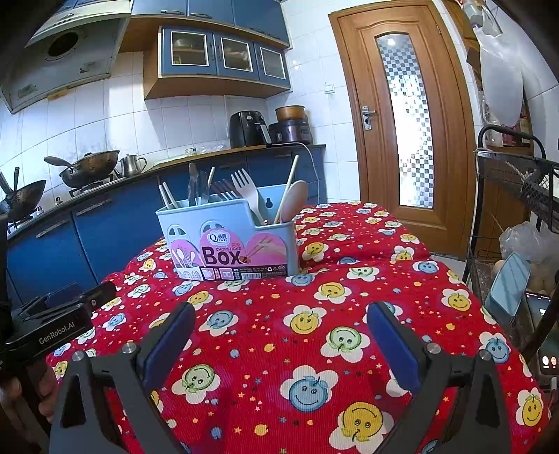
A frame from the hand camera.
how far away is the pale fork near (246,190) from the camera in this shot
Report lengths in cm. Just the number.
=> 29.4
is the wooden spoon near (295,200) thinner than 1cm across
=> No
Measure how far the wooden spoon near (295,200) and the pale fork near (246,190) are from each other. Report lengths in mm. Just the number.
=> 101
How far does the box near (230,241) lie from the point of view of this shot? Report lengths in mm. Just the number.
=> 260
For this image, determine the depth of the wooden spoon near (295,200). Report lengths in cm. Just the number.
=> 22.2
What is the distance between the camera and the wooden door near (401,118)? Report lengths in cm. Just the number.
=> 107.6
